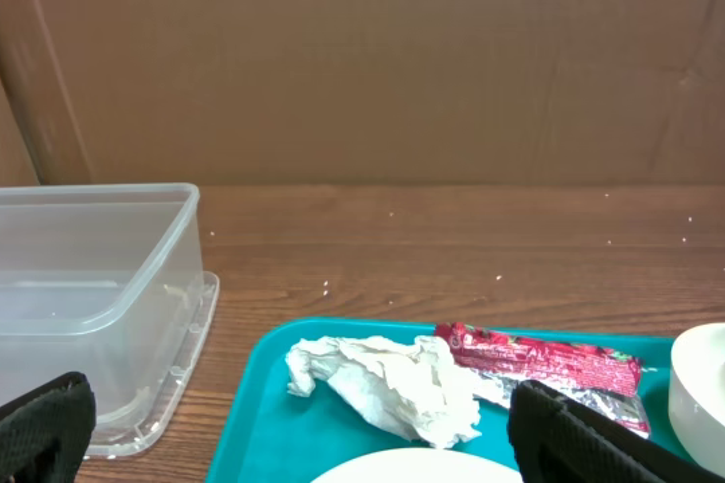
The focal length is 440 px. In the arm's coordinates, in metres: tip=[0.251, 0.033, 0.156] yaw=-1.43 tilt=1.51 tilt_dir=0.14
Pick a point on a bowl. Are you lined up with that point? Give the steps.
Bowl: at (700, 384)
Where the gripper would land if lowered vertically: below the image
Gap right in the image: about 0.209 m
Gap up in the image: about 0.099 m
Image right, in the arm's axes = (cos(yaw), sin(yaw)) = (cos(-1.43), sin(-1.43)) = (0.140, -0.990)
Image up, in the arm's axes = (-sin(yaw), cos(yaw)) = (0.990, 0.140)
Move = gap right * image right + gap up * image up = 0.209 * (0.140, -0.990) + 0.099 * (0.990, 0.140) = (0.127, -0.193) m
Goal = tip + move = (0.251, 0.033) + (0.127, -0.193) = (0.378, -0.160) m
Length of the move = sqrt(0.127^2 + (-0.193)^2) = 0.231 m
Lined up (within 0.02 m)? 0.231 >= 0.02, so no
